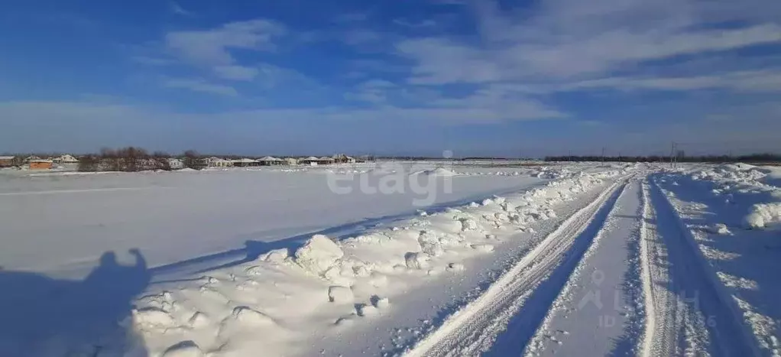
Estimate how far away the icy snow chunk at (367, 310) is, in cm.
606.2
